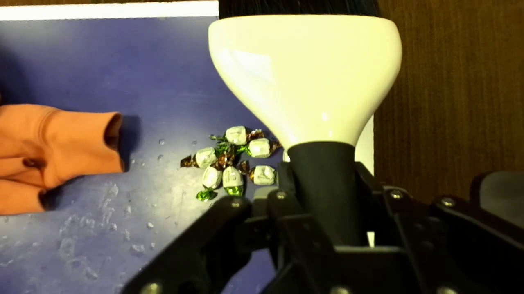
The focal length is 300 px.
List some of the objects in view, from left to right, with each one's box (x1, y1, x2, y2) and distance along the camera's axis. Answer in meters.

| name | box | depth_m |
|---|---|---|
| orange cloth | [0, 105, 123, 215] | 0.331 |
| wrapped candy | [180, 147, 217, 168] | 0.330 |
| wrapped candy | [196, 166, 222, 201] | 0.326 |
| wrapped candy | [222, 166, 244, 196] | 0.326 |
| wrapped candy | [224, 126, 265, 145] | 0.328 |
| wrapped candy | [237, 138, 281, 158] | 0.324 |

